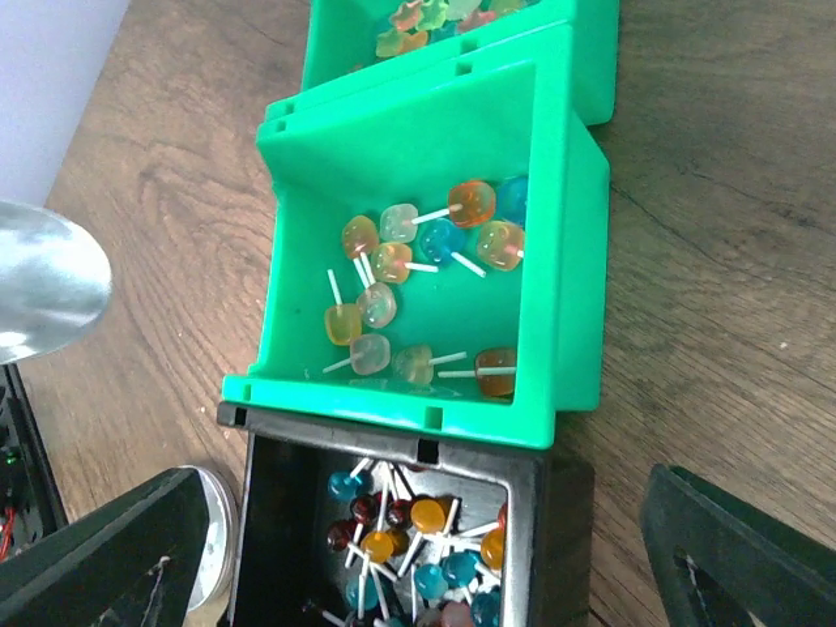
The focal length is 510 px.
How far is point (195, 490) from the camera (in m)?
0.092
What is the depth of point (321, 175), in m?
0.251
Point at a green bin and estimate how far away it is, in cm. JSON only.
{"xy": [489, 114], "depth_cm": 18.0}
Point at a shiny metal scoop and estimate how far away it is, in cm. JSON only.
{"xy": [54, 264], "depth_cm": 16.7}
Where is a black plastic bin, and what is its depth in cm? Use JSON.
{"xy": [285, 567], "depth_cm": 25.5}
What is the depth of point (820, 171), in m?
0.170
